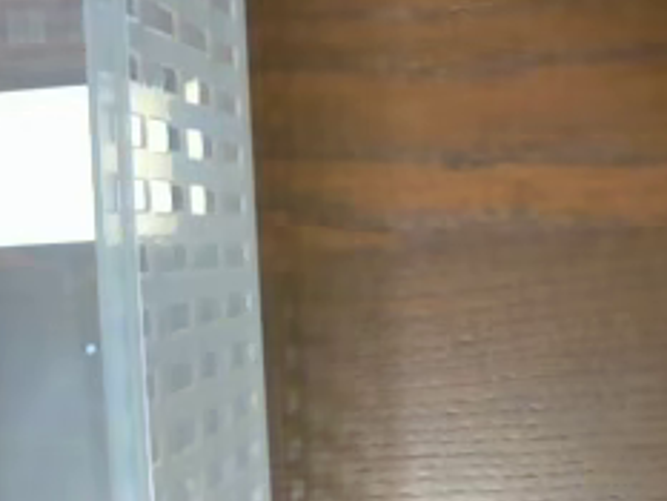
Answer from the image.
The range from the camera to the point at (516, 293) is 10.2 inches.
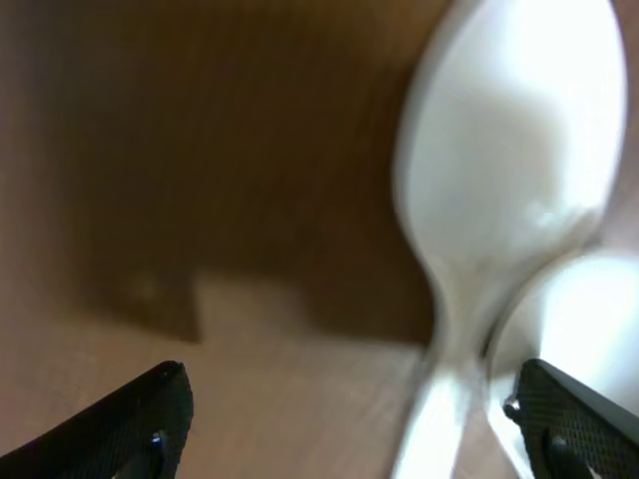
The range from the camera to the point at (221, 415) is 4.7 inches.
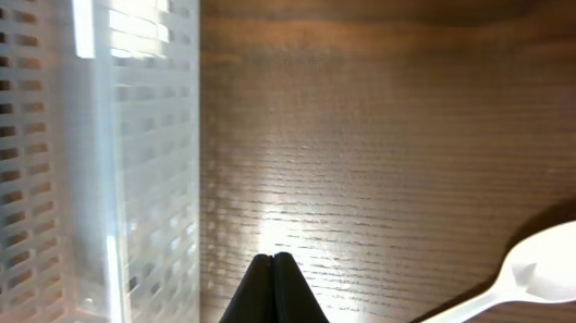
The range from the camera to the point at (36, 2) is 8.2 inches.
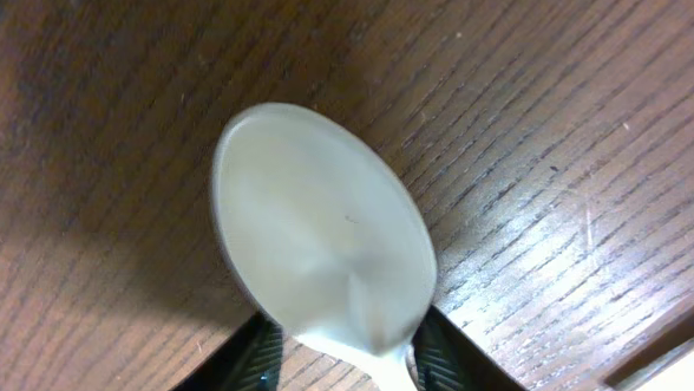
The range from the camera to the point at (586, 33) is 2.5 inches.
